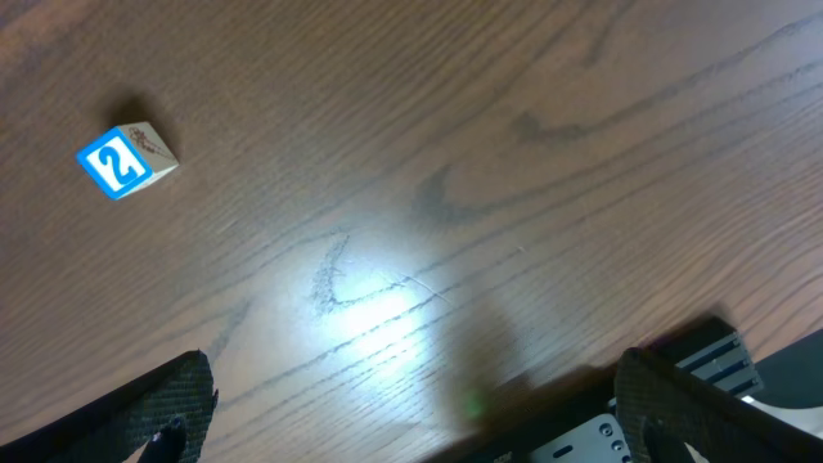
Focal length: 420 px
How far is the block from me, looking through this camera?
21.9 centimeters
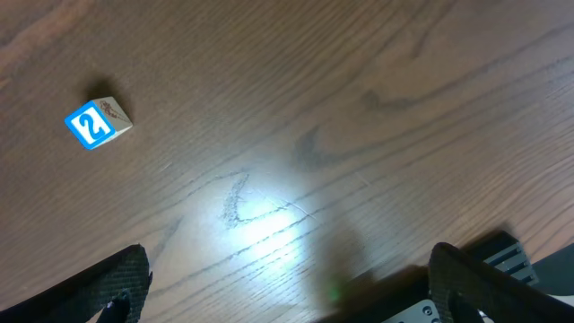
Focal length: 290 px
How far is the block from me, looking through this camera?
22.4 centimeters
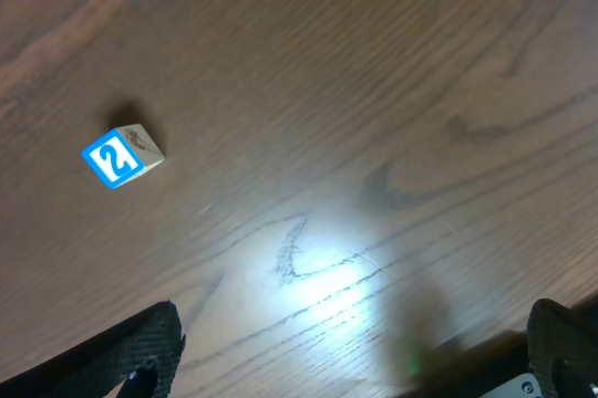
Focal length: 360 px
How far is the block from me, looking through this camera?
22.5 centimeters
